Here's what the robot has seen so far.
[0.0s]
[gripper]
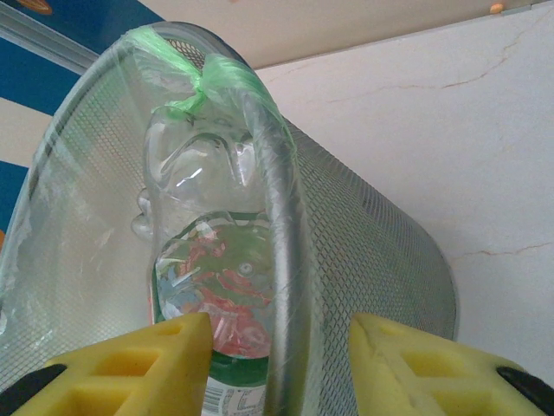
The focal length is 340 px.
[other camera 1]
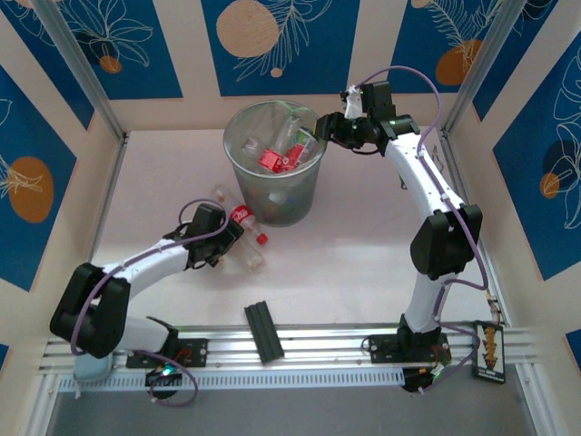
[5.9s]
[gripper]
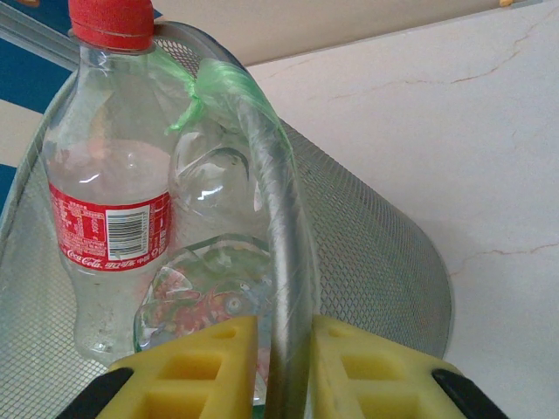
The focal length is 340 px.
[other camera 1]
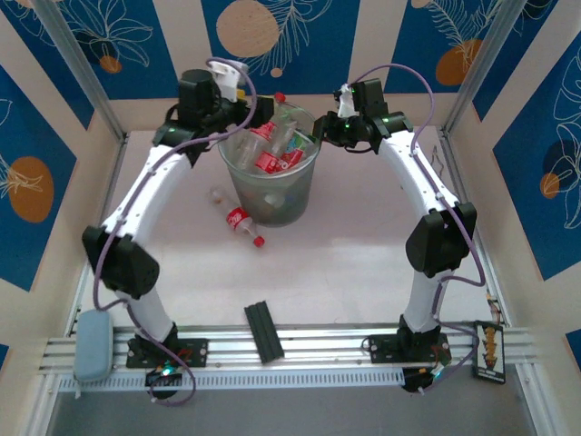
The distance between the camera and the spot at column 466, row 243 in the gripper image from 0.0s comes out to 30.6 centimeters.
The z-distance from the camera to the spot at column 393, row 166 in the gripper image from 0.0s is 36.8 centimeters.
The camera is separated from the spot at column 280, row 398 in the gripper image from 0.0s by 7.1 centimeters.
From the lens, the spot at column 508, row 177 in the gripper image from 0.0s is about 29.7 centimeters away.
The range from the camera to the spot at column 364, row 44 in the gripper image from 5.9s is 41.8 centimeters.
